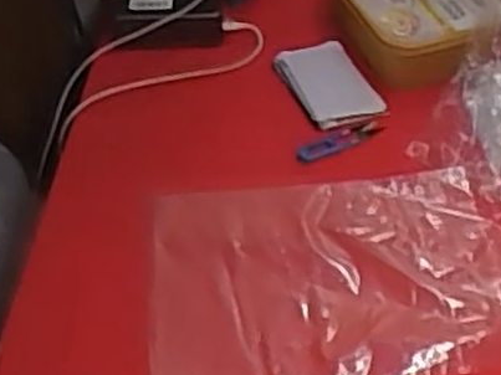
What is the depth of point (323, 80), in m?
0.99
